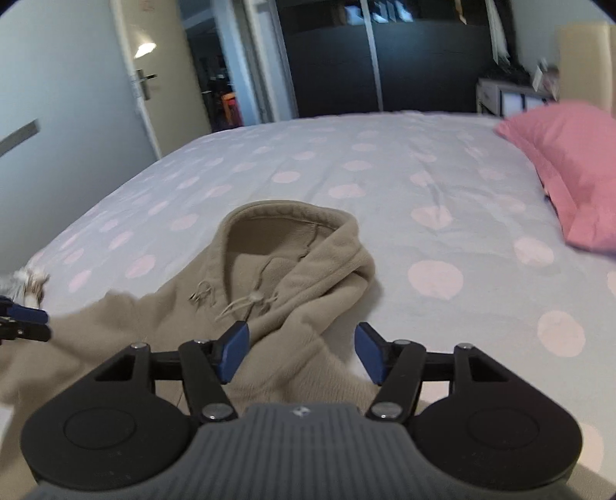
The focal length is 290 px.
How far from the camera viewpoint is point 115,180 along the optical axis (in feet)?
5.300

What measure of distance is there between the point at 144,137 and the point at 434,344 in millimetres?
2231

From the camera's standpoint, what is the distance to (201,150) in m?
1.124

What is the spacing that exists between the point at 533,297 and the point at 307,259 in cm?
27.3

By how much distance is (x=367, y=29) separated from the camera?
1.490 meters

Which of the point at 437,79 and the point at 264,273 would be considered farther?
the point at 437,79

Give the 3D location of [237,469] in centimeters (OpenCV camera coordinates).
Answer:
(-1.2, 3.6, 3.9)

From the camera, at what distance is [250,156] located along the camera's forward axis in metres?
0.863

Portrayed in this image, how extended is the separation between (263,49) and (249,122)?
1.599m

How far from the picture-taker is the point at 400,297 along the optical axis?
1.015 ft

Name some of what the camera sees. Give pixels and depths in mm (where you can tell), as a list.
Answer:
- pink pillow (570, 165)
- beige hoodie (277, 277)
- polka-dot duvet (385, 173): 580 mm

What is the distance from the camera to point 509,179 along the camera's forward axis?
1.604ft

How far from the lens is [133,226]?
0.616 metres

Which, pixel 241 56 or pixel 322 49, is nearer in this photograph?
pixel 322 49

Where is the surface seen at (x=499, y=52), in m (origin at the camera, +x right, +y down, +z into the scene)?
(1.311, -1.390, 1.210)

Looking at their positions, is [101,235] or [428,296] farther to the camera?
[101,235]

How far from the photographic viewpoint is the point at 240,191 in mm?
635

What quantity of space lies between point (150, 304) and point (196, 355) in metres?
0.262
